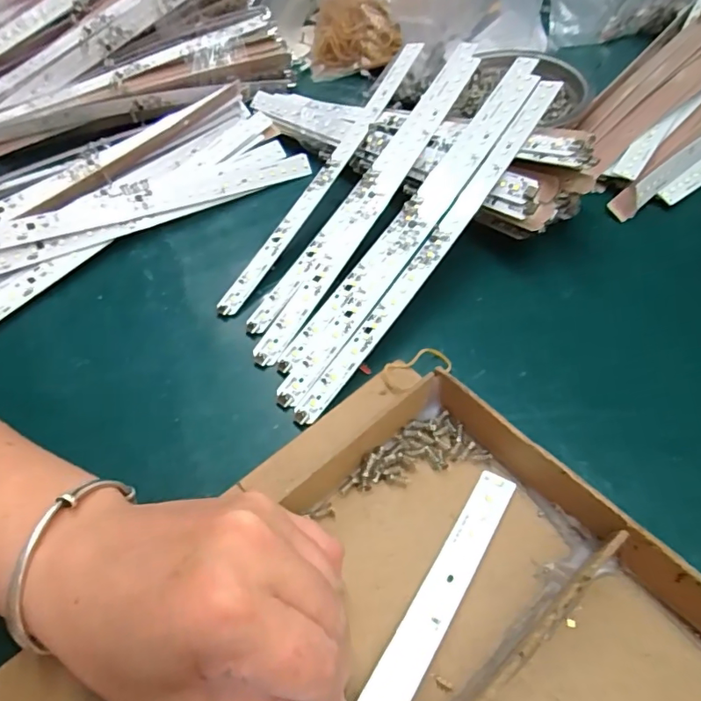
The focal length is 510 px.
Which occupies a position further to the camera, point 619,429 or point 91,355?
point 91,355

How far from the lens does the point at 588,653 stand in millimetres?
215

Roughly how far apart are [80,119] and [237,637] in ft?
1.553

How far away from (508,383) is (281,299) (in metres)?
0.155

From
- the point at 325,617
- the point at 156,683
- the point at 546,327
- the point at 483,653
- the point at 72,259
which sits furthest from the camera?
the point at 72,259

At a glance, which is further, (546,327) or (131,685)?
(546,327)

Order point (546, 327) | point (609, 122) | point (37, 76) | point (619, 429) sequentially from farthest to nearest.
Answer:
1. point (37, 76)
2. point (609, 122)
3. point (546, 327)
4. point (619, 429)

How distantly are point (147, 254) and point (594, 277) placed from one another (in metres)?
0.326

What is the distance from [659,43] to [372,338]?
1.319 feet

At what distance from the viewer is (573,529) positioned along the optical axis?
24.1 centimetres

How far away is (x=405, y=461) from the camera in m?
0.269

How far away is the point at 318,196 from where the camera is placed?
0.381m

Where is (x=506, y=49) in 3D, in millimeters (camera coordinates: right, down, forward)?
(142, -274, 461)

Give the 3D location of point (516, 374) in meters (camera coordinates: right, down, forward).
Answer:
(0.099, 0.014, 0.304)

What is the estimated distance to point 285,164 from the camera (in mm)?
428

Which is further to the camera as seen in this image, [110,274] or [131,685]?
[110,274]

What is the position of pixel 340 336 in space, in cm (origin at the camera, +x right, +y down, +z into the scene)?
(-0.6, -0.8, 31.3)

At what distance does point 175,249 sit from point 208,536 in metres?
0.276

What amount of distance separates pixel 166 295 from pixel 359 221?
0.147 meters

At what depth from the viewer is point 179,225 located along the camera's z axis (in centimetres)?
40.0

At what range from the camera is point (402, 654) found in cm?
21.4

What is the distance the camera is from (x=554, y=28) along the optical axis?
53.1 cm

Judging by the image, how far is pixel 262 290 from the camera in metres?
0.353
